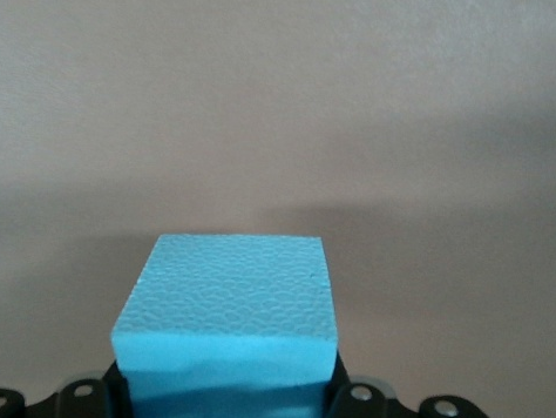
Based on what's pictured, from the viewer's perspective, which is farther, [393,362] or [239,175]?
[393,362]

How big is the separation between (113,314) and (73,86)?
0.131 metres

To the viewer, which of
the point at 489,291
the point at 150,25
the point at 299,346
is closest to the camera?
the point at 299,346

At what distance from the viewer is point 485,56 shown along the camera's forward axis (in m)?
0.251

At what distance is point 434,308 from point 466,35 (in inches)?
6.25

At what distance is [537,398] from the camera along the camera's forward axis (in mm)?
300

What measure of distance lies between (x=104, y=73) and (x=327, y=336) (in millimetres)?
190

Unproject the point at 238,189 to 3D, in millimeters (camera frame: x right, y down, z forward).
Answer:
(-22, -11, 255)

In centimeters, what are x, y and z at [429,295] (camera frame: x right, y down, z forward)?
(9.1, 5.2, 27.9)

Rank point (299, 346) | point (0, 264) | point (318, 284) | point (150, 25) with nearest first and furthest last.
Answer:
point (299, 346)
point (318, 284)
point (150, 25)
point (0, 264)

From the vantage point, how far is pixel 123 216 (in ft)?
0.831

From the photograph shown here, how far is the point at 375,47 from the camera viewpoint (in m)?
0.245

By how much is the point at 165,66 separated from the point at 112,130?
1.80 inches

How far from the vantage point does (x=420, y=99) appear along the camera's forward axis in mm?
253

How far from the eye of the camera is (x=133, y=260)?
25.9 centimetres

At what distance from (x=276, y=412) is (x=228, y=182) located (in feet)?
0.495

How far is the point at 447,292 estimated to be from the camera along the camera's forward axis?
27.9 centimetres

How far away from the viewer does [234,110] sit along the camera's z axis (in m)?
0.246

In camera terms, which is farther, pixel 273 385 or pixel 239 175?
pixel 239 175

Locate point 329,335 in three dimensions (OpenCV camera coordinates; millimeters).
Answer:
(13, 32, 119)

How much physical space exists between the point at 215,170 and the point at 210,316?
5.49 inches

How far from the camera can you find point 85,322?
264 millimetres

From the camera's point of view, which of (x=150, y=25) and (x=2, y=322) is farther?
(x=2, y=322)
